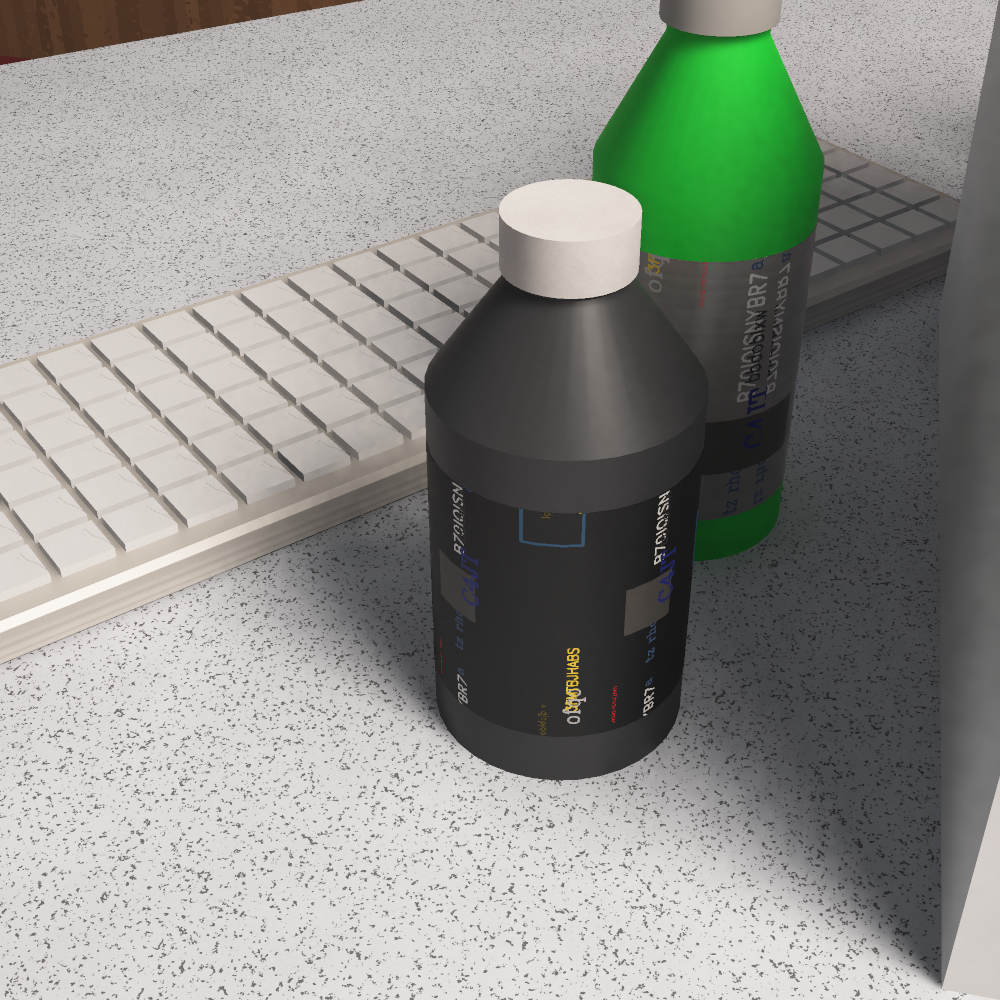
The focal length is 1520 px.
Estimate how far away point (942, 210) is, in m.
0.591
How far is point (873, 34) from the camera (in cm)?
80.1
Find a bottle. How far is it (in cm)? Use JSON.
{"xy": [563, 495], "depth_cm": 32.1}
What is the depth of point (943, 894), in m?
0.340
